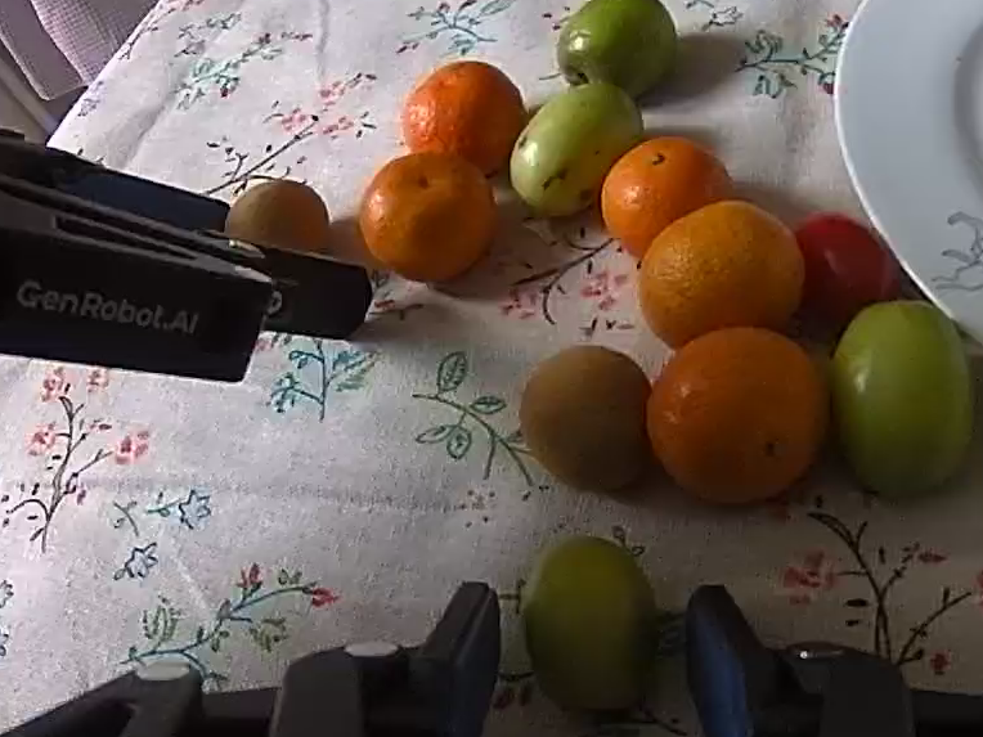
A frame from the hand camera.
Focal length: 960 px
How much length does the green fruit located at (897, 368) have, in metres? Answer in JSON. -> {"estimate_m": 0.036}
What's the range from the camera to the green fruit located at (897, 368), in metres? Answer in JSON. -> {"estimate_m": 0.165}
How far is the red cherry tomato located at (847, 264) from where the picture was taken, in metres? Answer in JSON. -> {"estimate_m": 0.190}
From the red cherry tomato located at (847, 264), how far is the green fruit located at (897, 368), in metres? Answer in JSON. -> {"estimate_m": 0.033}
